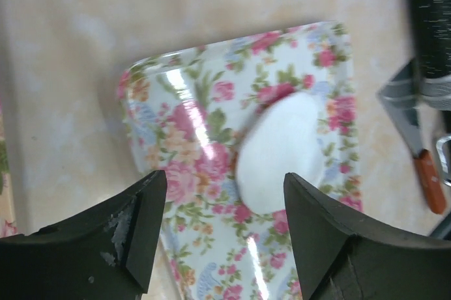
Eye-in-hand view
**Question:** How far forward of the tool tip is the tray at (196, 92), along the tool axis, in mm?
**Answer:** 80 mm

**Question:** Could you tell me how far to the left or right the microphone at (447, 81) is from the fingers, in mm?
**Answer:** right 264 mm

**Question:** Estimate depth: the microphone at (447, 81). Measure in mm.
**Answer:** 328 mm

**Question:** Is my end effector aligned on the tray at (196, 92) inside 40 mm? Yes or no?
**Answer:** yes

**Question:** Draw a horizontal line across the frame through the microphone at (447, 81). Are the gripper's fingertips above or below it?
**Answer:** below

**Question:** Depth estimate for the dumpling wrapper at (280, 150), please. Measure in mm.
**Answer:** 241 mm

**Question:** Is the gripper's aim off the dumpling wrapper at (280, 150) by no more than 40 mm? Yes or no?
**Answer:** no

